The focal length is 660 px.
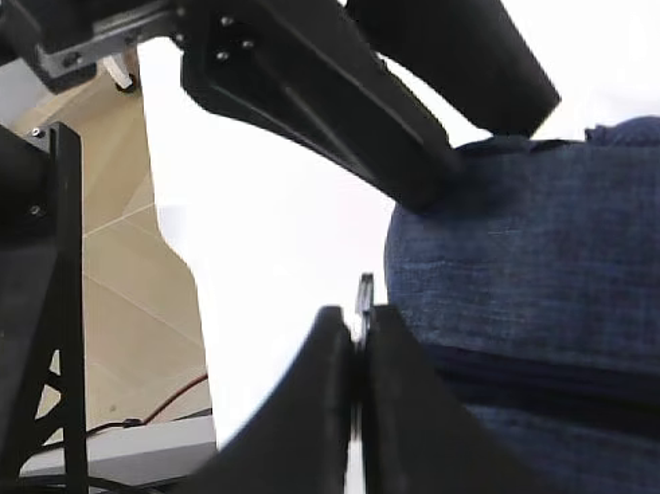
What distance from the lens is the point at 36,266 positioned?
0.508 m

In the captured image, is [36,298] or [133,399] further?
[133,399]

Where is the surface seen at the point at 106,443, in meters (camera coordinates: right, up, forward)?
(-0.286, -0.252, 0.885)

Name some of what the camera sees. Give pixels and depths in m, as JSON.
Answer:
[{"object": "black stand", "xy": [23, 359], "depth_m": 0.507}]

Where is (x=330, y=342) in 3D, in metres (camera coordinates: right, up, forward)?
(0.000, -0.015, 0.101)

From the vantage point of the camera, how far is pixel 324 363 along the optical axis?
0.314ft

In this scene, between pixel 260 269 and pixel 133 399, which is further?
pixel 133 399

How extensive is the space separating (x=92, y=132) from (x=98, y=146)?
0.242 ft

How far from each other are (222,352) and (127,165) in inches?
68.45

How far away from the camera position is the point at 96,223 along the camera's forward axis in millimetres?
2029

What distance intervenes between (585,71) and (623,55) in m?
0.023

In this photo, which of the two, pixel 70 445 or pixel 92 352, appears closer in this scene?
pixel 70 445

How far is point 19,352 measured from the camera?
1.667 feet

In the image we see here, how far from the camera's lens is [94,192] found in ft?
6.828

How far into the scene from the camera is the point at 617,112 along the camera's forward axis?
382mm

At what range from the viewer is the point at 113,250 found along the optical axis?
194.9 cm

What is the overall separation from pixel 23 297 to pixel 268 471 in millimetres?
492

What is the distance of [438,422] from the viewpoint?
3.18 inches
